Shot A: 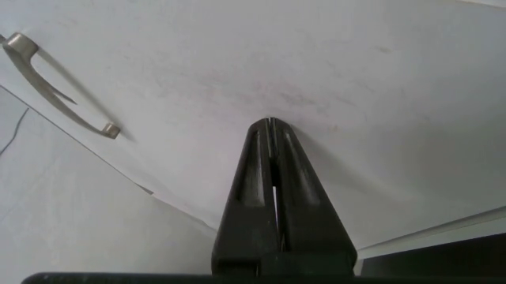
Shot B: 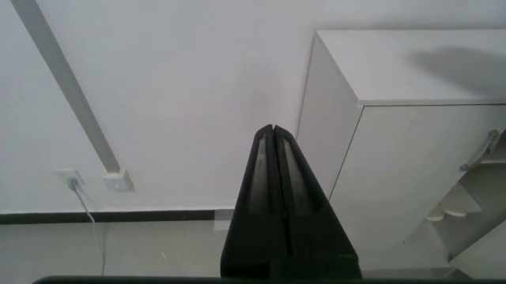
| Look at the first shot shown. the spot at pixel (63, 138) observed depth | 949 millimeters |
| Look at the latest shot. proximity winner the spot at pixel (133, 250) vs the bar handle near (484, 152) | The bar handle near (484, 152) |
